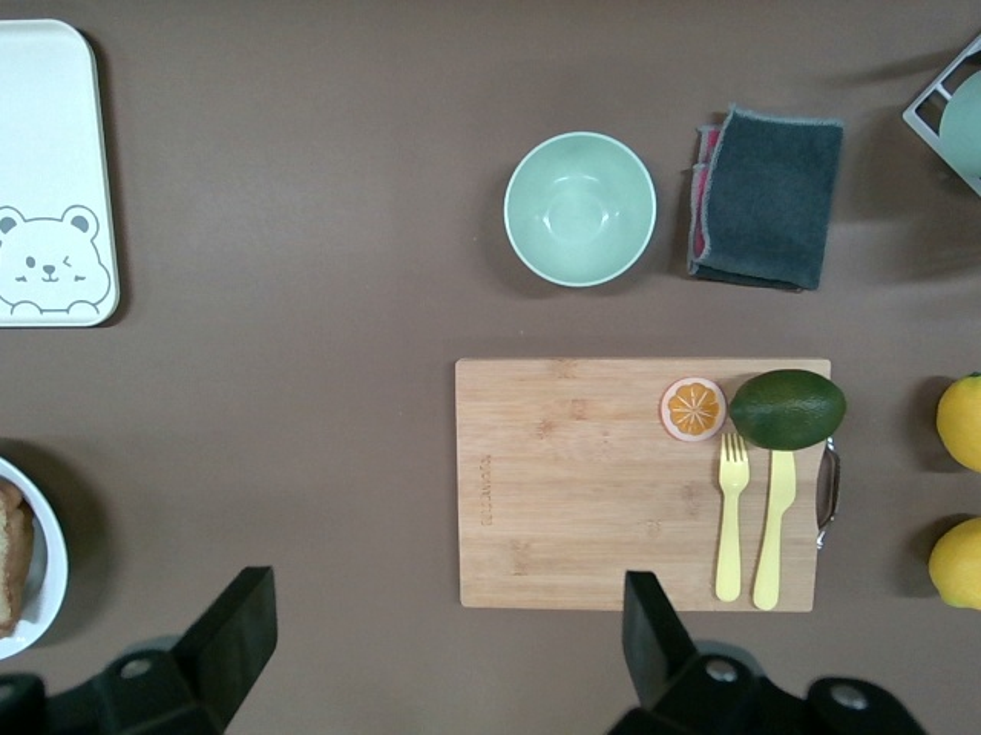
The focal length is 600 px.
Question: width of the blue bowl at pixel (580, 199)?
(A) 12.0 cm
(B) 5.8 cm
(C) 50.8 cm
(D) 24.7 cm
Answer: A

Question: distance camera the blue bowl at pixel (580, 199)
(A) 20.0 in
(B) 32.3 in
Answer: A

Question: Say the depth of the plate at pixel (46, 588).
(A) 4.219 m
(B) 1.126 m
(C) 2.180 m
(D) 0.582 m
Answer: D

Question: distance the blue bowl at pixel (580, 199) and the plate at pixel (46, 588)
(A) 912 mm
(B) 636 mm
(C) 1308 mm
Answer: B

